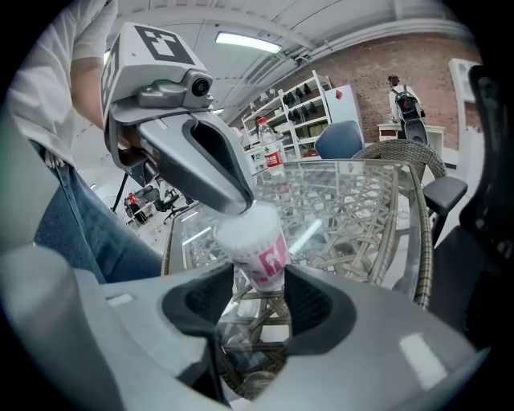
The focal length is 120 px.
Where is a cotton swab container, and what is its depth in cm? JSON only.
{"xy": [263, 255], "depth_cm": 8.2}
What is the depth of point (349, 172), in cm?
30.6
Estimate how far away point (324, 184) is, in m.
0.296
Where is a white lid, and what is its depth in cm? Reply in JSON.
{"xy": [243, 225], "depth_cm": 9.4}
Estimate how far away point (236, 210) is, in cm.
11.3
